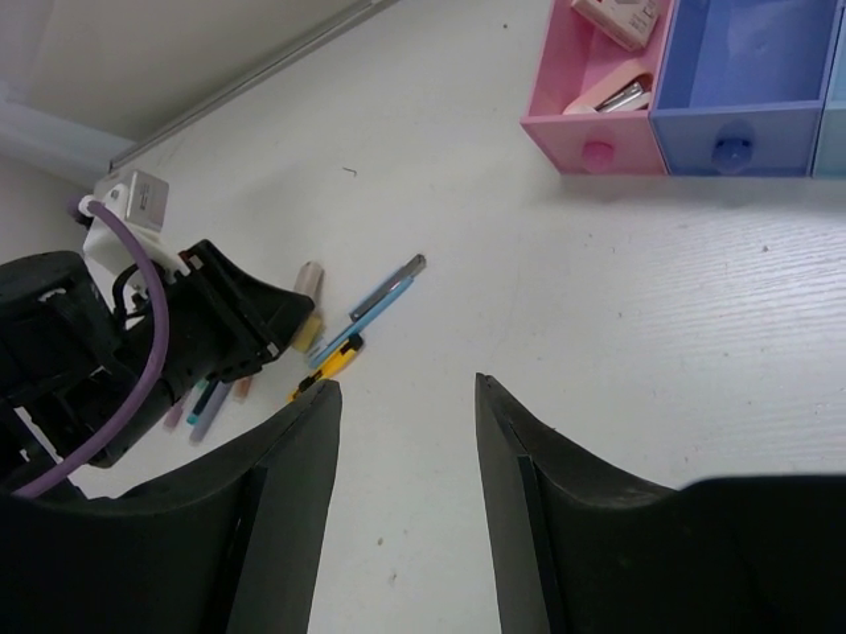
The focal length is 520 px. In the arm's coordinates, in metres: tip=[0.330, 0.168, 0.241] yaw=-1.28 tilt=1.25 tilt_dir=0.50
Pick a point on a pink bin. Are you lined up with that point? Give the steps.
Pink bin: at (612, 141)
Going straight down, the gripper lands at: (610, 439)
Gap right in the image ≈ 0.036 m
Gap up in the image ≈ 0.167 m
Image right, in the arm's axes = (cos(yaw), sin(yaw)) = (cos(-1.28), sin(-1.28)) = (0.287, -0.958)
Image up, in the arm's axes = (-sin(yaw), cos(yaw)) = (0.958, 0.287)
Move = gap right · image right + gap up · image up = 0.036 · (0.287, -0.958) + 0.167 · (0.958, 0.287) = (0.170, 0.013) m
New position = tip + move = (0.330, 0.168) + (0.170, 0.013) = (0.500, 0.181) m
Distance to move = √(0.170² + 0.013²) = 0.170 m
Lined up (within 0.02 m)? 0.170 ≥ 0.02, so no
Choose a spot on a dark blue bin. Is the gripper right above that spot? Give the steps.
Dark blue bin: at (747, 62)
Going straight down, the gripper lands at: (610, 439)
Gap right in the image ≈ 0.114 m
Gap up in the image ≈ 0.216 m
Image right, in the arm's axes = (cos(yaw), sin(yaw)) = (cos(-1.28), sin(-1.28)) = (0.287, -0.958)
Image up, in the arm's axes = (-sin(yaw), cos(yaw)) = (0.958, 0.287)
Move = gap right · image right + gap up · image up = 0.114 · (0.287, -0.958) + 0.216 · (0.958, 0.287) = (0.240, -0.047) m
New position = tip + move = (0.330, 0.168) + (0.240, -0.047) = (0.570, 0.121) m
Distance to move = √(0.240² + (-0.047)²) = 0.245 m
Lined up (within 0.02 m)? 0.245 ≥ 0.02, so no
